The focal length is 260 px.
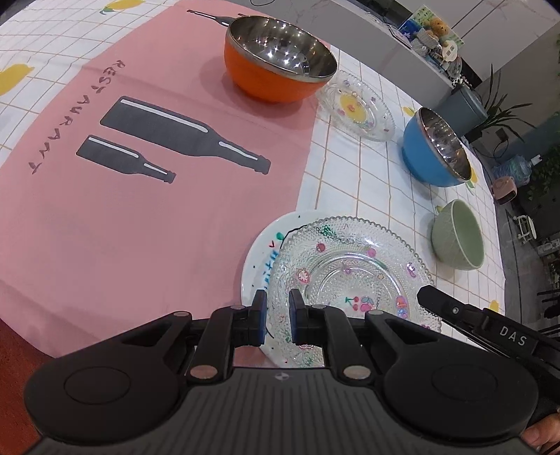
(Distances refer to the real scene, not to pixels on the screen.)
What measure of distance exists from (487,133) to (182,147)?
7.944ft

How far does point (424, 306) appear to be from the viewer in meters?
0.203

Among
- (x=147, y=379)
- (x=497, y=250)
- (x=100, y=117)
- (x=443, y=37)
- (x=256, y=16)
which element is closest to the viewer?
(x=147, y=379)

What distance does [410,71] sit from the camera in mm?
1179

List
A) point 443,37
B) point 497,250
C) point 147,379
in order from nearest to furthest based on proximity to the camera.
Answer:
point 147,379 < point 497,250 < point 443,37

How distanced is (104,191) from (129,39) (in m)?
0.246

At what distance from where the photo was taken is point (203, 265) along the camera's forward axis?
19.6 cm

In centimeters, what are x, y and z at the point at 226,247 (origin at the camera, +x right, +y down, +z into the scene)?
(-4.3, 1.2, 20.8)

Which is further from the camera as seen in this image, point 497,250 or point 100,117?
point 497,250

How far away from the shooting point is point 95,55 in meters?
0.211

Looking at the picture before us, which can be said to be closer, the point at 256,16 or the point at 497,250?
the point at 256,16

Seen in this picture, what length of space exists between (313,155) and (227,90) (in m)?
0.127

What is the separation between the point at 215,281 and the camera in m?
0.195

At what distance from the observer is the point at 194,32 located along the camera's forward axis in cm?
28.6

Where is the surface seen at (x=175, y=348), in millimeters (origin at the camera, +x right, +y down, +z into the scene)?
(-33, 36, 72)

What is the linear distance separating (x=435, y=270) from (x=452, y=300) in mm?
140

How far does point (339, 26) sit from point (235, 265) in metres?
1.453

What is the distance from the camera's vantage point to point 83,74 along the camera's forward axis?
7.77 inches

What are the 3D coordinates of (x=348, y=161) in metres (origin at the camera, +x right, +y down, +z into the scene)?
(0.084, -0.087, 0.303)

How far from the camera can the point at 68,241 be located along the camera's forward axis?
155mm

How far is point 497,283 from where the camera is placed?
0.403m

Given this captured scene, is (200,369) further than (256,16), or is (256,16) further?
(256,16)

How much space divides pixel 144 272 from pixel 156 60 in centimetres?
25.6
